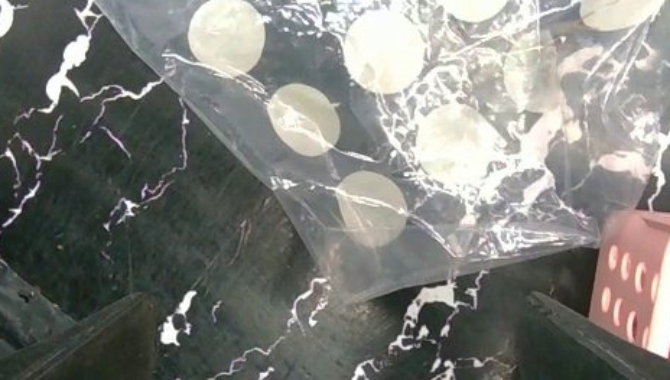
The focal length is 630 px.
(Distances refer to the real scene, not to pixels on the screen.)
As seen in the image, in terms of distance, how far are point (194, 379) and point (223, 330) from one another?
0.025m

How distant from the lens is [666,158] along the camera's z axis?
0.741 ft

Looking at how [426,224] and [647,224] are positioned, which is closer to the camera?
[647,224]

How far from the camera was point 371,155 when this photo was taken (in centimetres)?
23.9

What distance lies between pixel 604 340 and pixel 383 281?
0.448 feet

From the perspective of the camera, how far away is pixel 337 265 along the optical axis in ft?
0.801

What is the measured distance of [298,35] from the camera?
9.38 inches

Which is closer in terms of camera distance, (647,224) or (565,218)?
(647,224)

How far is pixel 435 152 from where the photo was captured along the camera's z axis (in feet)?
0.773

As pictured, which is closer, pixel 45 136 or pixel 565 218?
pixel 565 218

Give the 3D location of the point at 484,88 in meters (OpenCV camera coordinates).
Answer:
(0.055, -0.037, 0.232)

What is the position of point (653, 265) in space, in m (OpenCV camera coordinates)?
(0.085, 0.020, 0.164)

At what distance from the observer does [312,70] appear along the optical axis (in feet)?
0.783

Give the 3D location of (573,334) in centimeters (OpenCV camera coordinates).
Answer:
(4.3, 2.6, 11.2)

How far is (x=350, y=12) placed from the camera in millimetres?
235

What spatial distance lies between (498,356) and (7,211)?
0.682 feet

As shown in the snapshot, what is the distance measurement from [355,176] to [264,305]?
0.063 metres

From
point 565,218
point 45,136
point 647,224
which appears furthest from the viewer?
point 45,136

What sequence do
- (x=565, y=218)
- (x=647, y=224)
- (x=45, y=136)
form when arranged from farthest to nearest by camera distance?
(x=45, y=136) → (x=565, y=218) → (x=647, y=224)

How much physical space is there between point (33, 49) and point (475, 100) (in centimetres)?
17.4

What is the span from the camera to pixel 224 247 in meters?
0.249

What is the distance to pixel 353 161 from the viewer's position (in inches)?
9.44
